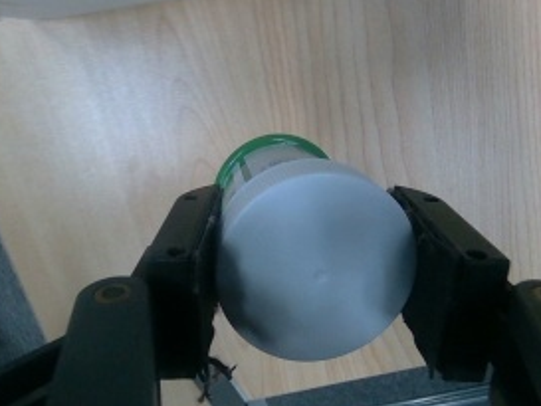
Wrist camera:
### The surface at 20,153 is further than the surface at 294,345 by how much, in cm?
15.1 centimeters

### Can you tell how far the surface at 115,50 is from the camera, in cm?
22.0 centimeters

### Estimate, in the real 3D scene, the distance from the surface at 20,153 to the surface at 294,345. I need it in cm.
21.4 centimeters

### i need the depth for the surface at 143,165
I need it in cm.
24.0 centimeters

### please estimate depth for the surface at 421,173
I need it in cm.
25.0 centimeters

